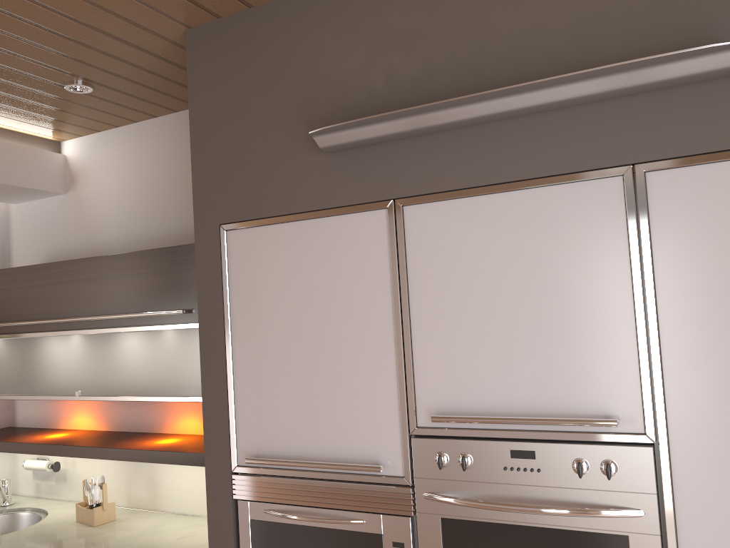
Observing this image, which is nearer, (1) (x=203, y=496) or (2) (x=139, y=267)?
(2) (x=139, y=267)

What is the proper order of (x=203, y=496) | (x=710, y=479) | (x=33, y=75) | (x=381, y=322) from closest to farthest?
(x=710, y=479), (x=381, y=322), (x=33, y=75), (x=203, y=496)

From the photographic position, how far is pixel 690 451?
4.54ft

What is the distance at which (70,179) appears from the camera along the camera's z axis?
317cm

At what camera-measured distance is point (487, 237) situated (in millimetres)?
1600

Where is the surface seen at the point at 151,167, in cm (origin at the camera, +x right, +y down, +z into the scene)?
(-99, -49, 293)

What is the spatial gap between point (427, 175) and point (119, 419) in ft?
6.85

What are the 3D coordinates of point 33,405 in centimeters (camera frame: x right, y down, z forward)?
(-171, 68, 326)

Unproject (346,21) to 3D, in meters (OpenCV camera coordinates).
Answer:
(-0.05, -0.72, 1.79)

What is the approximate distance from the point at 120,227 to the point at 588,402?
7.67 ft

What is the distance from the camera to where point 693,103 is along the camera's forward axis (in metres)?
1.39

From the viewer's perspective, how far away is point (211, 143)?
200 cm

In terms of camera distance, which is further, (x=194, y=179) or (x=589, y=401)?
(x=194, y=179)

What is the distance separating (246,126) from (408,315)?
78 cm

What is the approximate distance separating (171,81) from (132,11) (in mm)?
580

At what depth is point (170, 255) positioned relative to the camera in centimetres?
244

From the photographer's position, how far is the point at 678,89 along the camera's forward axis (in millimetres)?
1404

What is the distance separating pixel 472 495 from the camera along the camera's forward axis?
1.59m

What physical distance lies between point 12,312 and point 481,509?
2319 mm

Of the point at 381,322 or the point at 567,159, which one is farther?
the point at 381,322

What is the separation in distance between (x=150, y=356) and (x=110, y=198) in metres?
0.96

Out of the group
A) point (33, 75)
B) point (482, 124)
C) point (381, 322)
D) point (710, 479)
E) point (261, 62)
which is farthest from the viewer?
point (33, 75)

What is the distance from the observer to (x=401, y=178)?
1.70 metres
